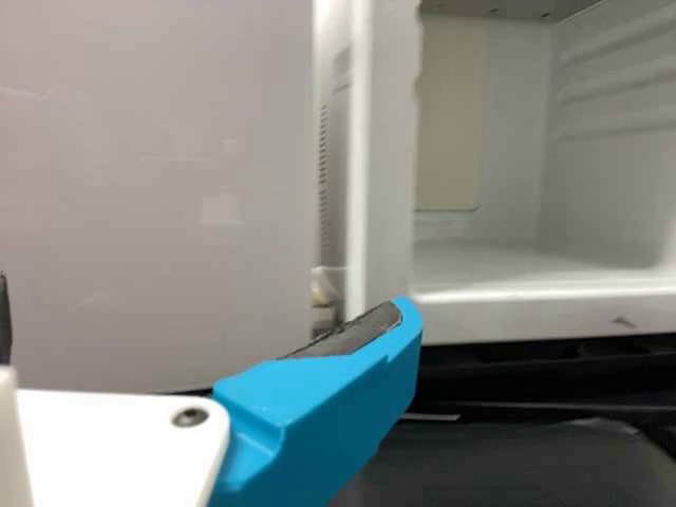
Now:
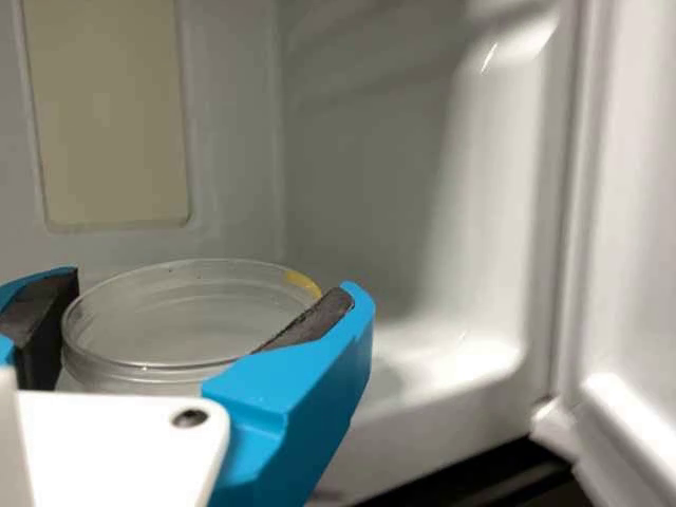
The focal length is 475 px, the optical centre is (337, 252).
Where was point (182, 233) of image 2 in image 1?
[471, 216]
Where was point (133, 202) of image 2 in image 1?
[448, 194]
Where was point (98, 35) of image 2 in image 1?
[444, 94]
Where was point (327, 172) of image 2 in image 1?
[586, 178]
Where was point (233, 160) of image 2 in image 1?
[509, 168]
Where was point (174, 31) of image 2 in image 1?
[486, 88]
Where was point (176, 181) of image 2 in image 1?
[473, 182]
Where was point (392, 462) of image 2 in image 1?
[656, 320]
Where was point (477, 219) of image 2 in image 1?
out of view
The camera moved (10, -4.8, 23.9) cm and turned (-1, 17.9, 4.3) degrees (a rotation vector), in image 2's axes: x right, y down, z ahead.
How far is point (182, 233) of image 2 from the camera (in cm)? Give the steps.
Same point in image 1: (471, 216)
Lens distortion: small
Corrected for the turn = (471, 216) rotated by (1, -17.9, -4.3) degrees = (316, 205)
Parallax in x = 316 − 182 = 134 px
Pixels from centre = 316 − 337 = -21 px
Depth = (focal length × move right − pixels from centre × move ahead) ÷ parallax = (475 × 10 − (-21) × 23.9) ÷ 134 = (4750 − (-501.9)) ÷ 134 = 5251.9 ÷ 134 = 39.2 cm
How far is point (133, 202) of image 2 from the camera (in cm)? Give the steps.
Same point in image 1: (448, 194)
Lens distortion: small
Corrected for the turn = (448, 194) rotated by (1, -17.9, -4.3) degrees = (293, 184)
Parallax in x = 293 − 133 = 160 px
Pixels from centre = 293 − 337 = -44 px
Depth = (focal length × move right − pixels from centre × move ahead) ÷ parallax = (475 × 10 − (-44) × 23.9) ÷ 160 = (4750 − (-1051.6)) ÷ 160 = 5801.6 ÷ 160 = 36.3 cm
